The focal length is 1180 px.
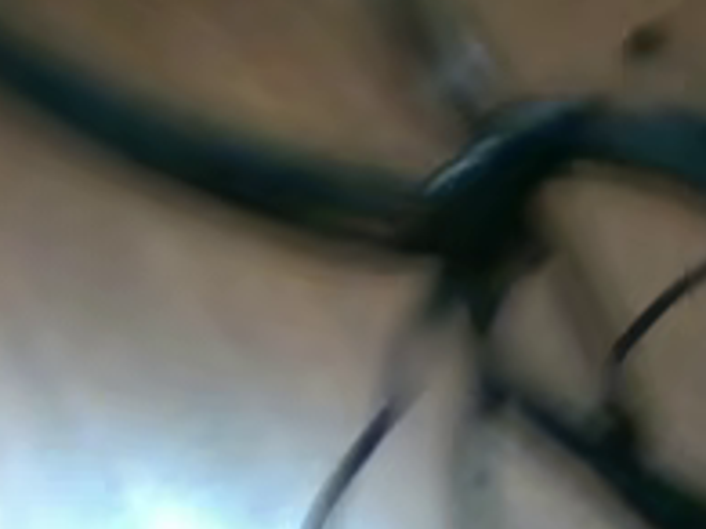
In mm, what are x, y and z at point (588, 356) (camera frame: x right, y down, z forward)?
(83, 33, 406)

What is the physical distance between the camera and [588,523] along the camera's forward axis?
0.379m

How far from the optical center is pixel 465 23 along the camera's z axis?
0.517 m

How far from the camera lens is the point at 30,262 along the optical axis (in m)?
0.659

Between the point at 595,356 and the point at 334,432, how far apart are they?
0.116 m

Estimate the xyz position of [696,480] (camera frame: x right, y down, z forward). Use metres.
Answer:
(0.109, 0.068, 0.360)

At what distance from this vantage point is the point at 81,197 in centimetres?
65.2

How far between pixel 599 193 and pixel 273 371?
0.160 m

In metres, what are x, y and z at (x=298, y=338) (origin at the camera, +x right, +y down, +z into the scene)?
(-0.022, 0.032, 0.502)

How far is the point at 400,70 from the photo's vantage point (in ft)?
1.745

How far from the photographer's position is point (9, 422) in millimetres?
610

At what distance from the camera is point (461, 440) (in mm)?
425

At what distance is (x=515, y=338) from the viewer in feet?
1.408

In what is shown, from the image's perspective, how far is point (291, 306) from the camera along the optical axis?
51.2 cm

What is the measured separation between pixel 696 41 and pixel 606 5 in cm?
5.0
